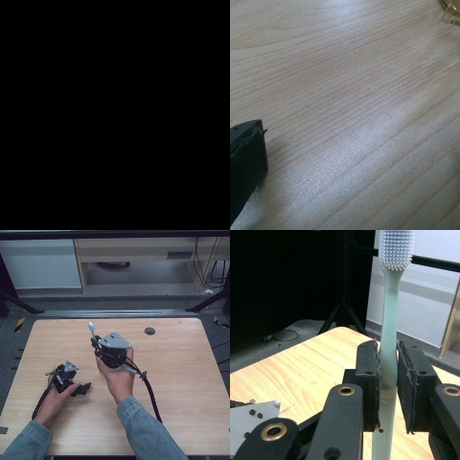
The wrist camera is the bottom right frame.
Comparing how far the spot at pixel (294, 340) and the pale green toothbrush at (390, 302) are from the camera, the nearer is the pale green toothbrush at (390, 302).
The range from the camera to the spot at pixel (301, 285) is 1.66 metres.
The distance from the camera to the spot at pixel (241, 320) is 1.46 metres.
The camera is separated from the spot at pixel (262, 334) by 1.62 metres.
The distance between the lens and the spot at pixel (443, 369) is 1.45 metres.
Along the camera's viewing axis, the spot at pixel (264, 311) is 1.56 metres out.
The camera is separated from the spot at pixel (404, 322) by 1.68 metres.
